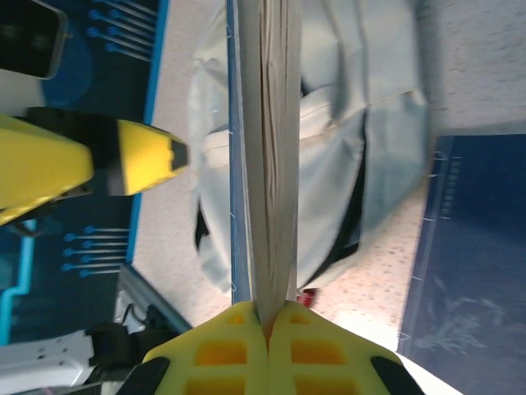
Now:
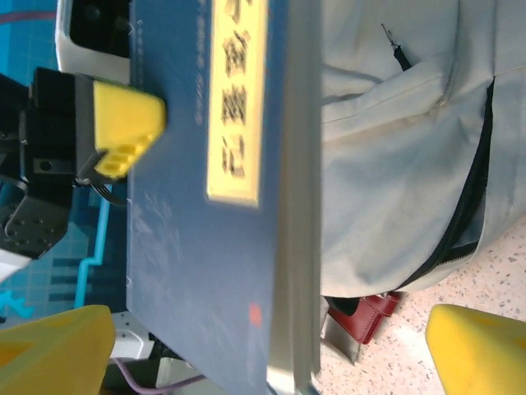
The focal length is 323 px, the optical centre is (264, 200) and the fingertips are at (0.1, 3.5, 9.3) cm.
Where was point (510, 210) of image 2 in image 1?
[381, 213]
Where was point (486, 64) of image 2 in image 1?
[361, 95]
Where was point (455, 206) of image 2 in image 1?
[344, 213]
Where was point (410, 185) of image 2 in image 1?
[310, 196]
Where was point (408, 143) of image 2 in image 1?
[309, 159]
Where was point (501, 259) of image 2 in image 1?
[385, 253]
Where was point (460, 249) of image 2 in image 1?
[350, 248]
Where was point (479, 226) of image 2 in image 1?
[362, 228]
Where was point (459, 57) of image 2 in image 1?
[342, 88]
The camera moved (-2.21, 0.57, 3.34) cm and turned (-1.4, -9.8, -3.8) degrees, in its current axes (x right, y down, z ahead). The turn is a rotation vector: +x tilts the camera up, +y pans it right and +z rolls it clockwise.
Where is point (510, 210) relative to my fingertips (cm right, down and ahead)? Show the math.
Same point in image 1: (381, 213)
Lens distortion: small
Without the rotation = (381, 213) rotated by (1.4, 9.8, 3.8) degrees = (447, 216)
Disparity in x = 447 - 510 = -63 px
Pixels from centre = 447 - 264 = 183 px
Depth = (focal length · move right - pixels from centre · move ahead) / disparity = (323 · (-2.21) - 183 · 3.34) / (-63) = (-713.83 - 611.22) / (-63) = -1325.05 / (-63) = 21.0 cm
Right of the camera ≈ 16.3 cm
Down from the camera ≈ 0.6 cm
Offset = (right, down, depth) - fingertips = (16.3, 0.6, 21.0) - (0.1, 3.5, 9.3) = (16.2, -2.9, 11.7) cm
Between the fingers? no
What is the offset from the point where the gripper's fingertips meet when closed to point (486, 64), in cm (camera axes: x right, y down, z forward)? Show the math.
Same point in image 1: (361, 95)
Lens distortion: small
Without the rotation = (361, 95) rotated by (1.4, 9.8, 3.8) degrees = (434, 87)
Disparity in x = 434 - 486 = -52 px
Pixels from centre = 434 - 264 = 170 px
Depth = (focal length · move right - pixels from centre · move ahead) / disparity = (323 · (-2.21) - 170 · 3.34) / (-52) = (-713.83 - 567.8) / (-52) = -1281.63 / (-52) = 24.6 cm
Right of the camera ≈ 17.2 cm
Down from the camera ≈ -10.5 cm
Offset = (right, down, depth) - fingertips = (17.2, -10.5, 24.6) - (0.1, 3.5, 9.3) = (17.1, -14.0, 15.3) cm
Between the fingers? no
